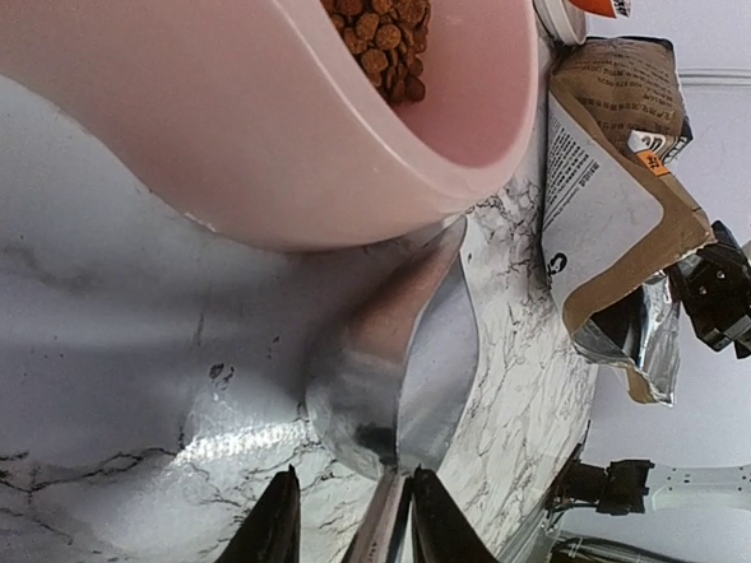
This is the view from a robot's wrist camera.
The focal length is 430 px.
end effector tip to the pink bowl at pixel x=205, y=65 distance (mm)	93
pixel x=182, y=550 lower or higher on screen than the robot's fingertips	lower
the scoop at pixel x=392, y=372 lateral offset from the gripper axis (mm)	right by 9
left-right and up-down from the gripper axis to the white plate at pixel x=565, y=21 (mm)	right by 178 / up by 153
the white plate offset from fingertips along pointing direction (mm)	287
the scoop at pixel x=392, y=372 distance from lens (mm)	98
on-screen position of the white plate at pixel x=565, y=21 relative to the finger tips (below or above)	above
